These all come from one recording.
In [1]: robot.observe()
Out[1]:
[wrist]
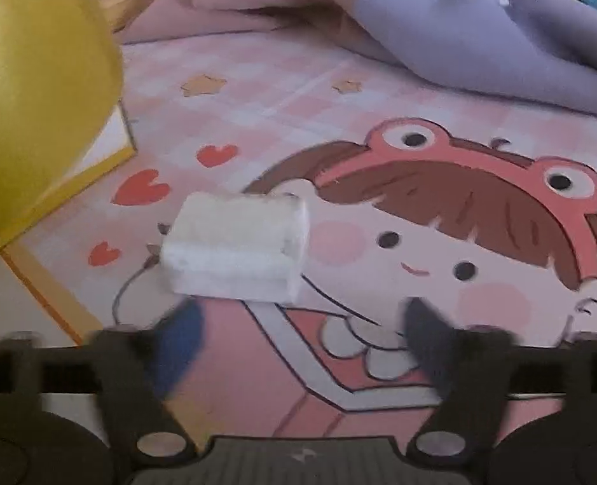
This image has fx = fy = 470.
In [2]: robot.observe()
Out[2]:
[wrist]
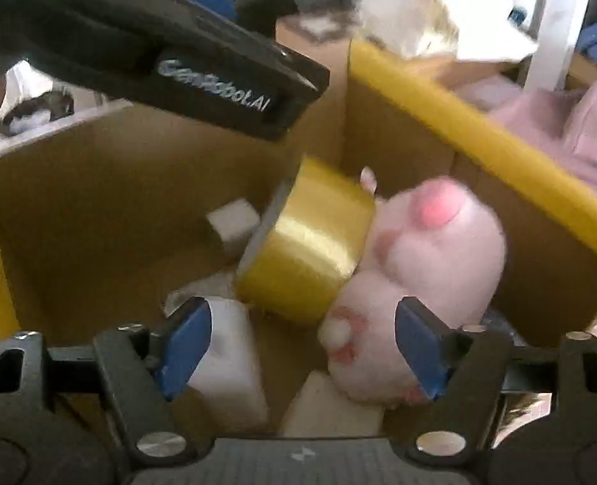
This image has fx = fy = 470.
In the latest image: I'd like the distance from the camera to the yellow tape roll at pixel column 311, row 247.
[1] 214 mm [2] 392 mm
1
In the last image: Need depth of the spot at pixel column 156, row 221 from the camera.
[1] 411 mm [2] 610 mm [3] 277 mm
3
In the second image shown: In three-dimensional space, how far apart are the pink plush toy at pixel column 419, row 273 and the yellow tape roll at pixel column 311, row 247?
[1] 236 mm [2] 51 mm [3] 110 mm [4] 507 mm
2
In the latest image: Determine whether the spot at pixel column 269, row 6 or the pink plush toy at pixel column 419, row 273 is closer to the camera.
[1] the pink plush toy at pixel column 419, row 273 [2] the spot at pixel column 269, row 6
1
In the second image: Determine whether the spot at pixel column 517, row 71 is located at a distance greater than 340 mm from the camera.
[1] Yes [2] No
1
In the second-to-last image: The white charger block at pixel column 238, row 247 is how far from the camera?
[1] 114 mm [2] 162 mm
2
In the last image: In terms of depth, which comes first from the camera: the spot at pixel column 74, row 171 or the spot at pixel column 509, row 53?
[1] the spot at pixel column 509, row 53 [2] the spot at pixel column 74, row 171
2
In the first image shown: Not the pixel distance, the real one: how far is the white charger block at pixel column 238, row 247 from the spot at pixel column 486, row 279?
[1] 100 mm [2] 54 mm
1
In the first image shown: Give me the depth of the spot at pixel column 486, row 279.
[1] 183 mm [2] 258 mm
1
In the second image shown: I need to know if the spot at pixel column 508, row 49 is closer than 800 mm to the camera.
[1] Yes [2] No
1
